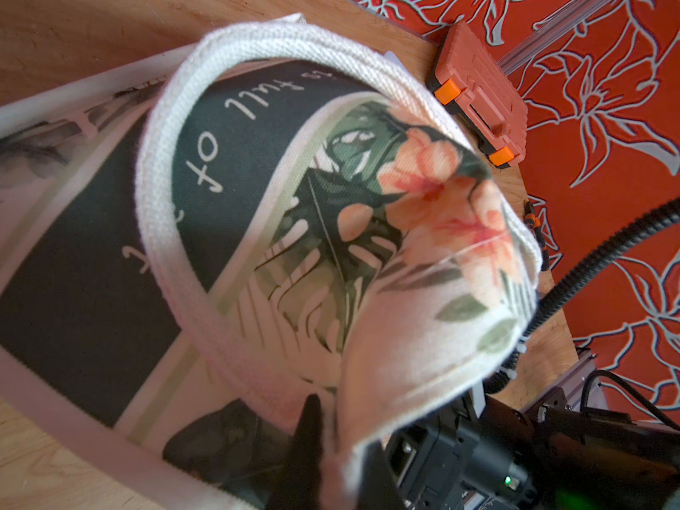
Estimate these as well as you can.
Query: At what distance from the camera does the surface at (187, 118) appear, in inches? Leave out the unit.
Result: 4.8
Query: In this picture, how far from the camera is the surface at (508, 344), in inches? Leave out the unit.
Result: 3.4
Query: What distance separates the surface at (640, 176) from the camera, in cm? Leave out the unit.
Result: 62.8
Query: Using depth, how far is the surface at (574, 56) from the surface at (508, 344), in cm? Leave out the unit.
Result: 92.2
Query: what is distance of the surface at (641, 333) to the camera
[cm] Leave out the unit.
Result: 65.0
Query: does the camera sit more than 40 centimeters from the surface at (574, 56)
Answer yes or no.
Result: yes
